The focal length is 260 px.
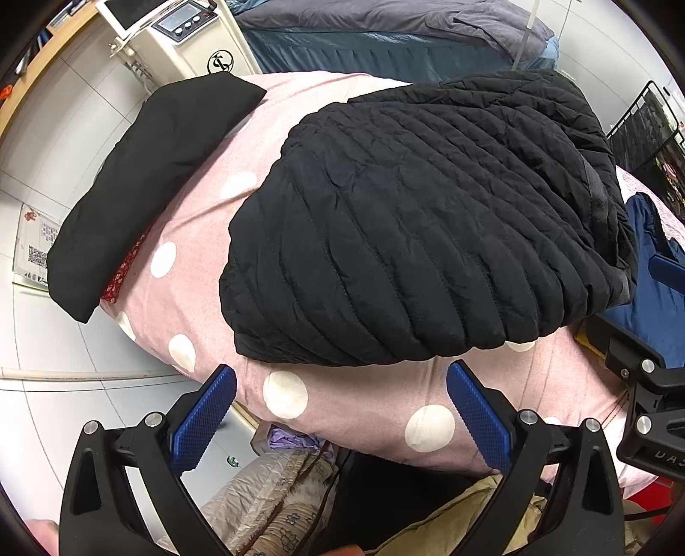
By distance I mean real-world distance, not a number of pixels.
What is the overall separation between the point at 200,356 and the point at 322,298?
11.94 inches

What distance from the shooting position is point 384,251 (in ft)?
0.497

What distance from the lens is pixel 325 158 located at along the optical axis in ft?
0.619

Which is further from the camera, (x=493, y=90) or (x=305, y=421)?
(x=305, y=421)

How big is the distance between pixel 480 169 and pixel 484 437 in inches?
7.48

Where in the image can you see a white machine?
(180,47)

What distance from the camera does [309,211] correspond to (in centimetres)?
17.3

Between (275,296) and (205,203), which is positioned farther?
(205,203)

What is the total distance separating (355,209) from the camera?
0.528ft

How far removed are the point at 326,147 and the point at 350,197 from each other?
71 mm

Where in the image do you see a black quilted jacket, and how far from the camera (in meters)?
(420, 223), 0.149 meters

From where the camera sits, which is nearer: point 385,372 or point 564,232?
point 564,232

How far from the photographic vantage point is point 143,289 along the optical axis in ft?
1.282

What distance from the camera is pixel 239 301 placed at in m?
0.195

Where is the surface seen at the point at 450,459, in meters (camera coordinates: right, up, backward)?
(0.148, -0.237, -0.282)

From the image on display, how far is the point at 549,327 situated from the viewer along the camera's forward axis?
0.434ft

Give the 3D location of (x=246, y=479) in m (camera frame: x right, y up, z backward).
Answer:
(-0.239, -0.480, -0.494)

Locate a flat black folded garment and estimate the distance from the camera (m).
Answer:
[146, 180], 0.343 m

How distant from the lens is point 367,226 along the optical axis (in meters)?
0.157

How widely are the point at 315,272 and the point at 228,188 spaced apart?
347 mm
